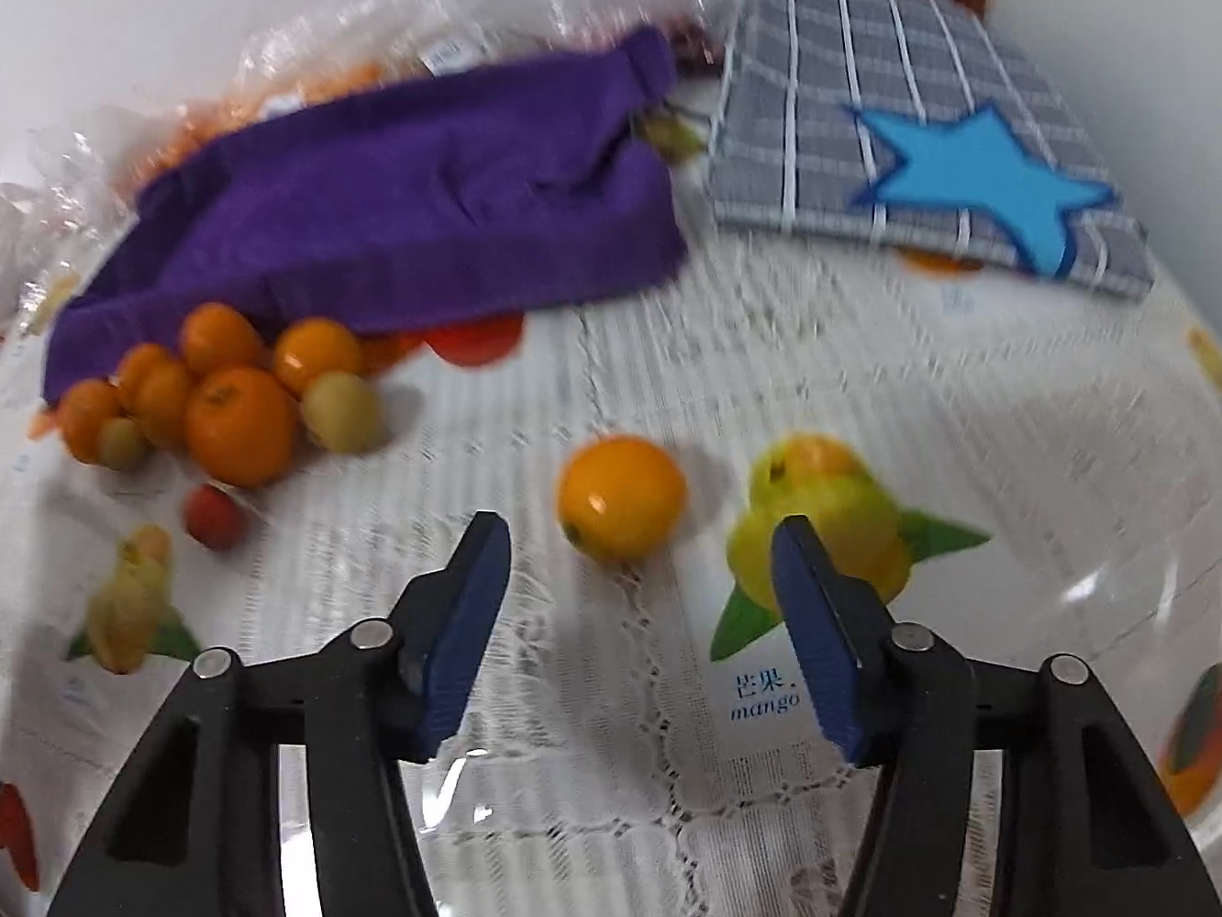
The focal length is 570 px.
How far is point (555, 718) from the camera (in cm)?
12.1
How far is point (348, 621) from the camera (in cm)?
13.9
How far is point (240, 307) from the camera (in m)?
0.20
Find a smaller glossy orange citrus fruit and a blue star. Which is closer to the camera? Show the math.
Smaller glossy orange citrus fruit: at (619, 496), depth ≈ 13.8 cm
Blue star: at (972, 164), depth ≈ 24.0 cm
Depths: 13.8 < 24.0
Closer to the camera: smaller glossy orange citrus fruit
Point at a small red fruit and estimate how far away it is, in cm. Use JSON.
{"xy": [212, 517], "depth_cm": 14.5}
